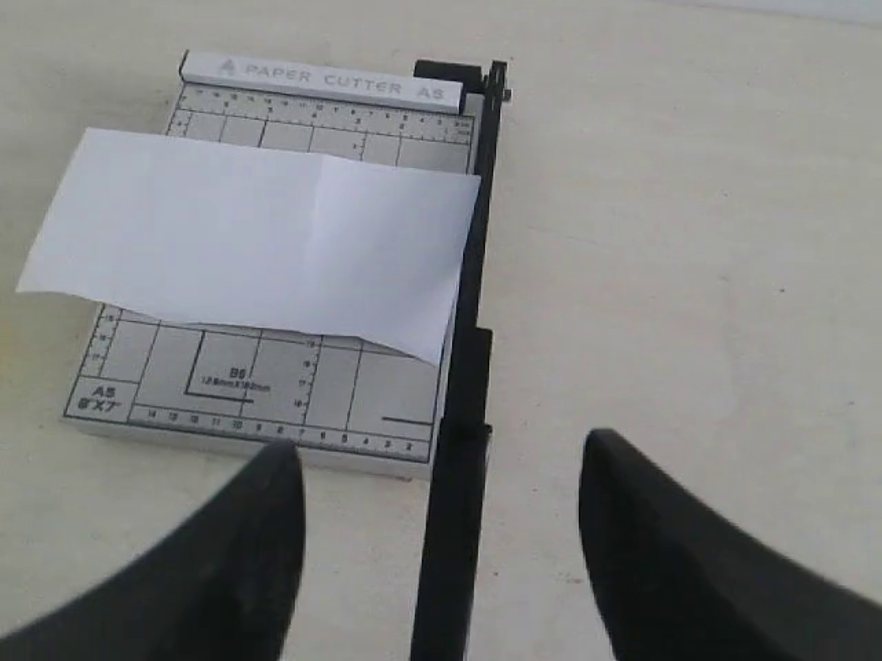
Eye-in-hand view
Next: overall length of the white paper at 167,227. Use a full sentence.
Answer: Taking its longest dimension, the white paper at 167,227 measures about 0.217 m.
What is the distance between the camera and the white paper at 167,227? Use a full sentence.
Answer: The white paper at 167,227 lies at roughly 0.356 m from the camera.
